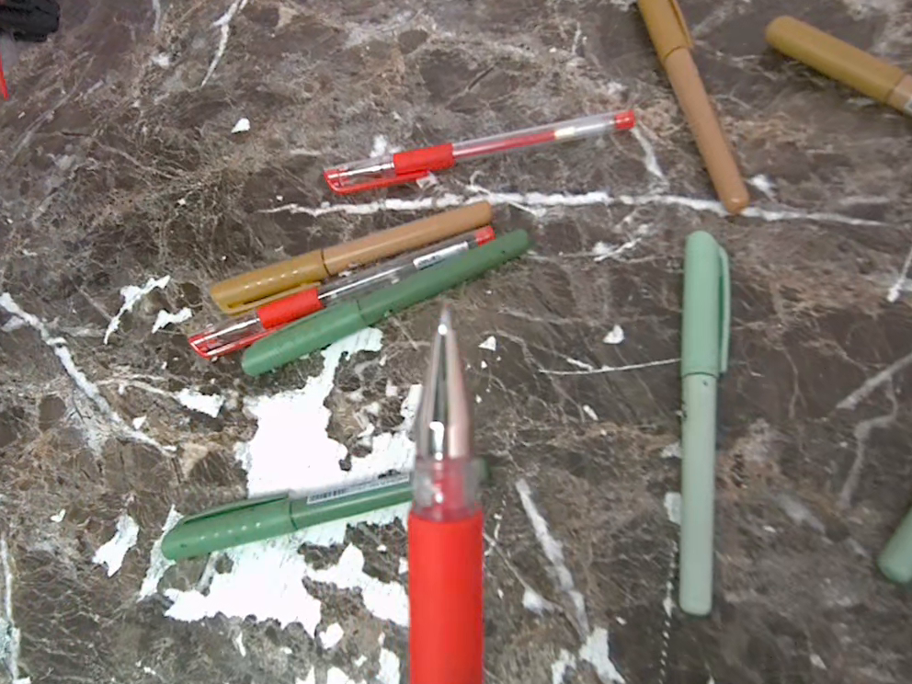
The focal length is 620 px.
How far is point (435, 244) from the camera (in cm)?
28.2
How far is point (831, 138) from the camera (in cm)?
26.5
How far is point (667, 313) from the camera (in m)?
0.255
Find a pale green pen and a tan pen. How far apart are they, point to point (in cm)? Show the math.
Pale green pen: at (705, 336), depth ~ 23.6 cm
Tan pen: at (871, 75), depth ~ 25.9 cm
Difference across the image ~ 13.1 cm
Depth difference = 25.9 - 23.6 = 2.3 cm
Distance = sqrt(difference across the image**2 + depth difference**2) = sqrt(13.1**2 + 2.3**2) = 13.3 cm
